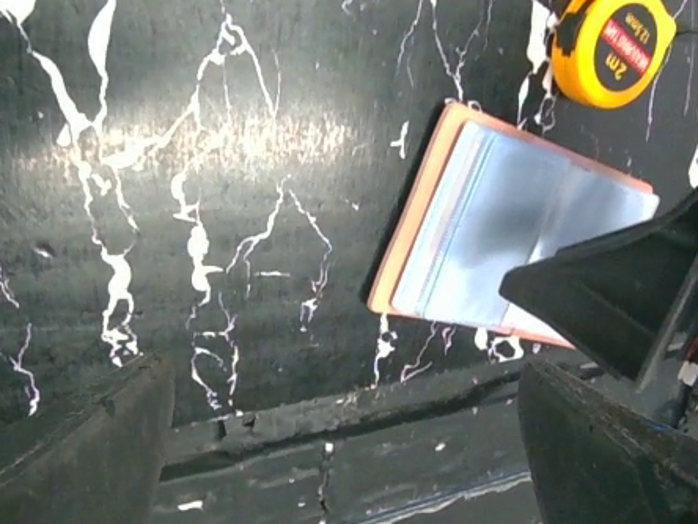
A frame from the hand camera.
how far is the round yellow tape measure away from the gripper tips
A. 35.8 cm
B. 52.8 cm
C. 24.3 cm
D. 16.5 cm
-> C. 24.3 cm
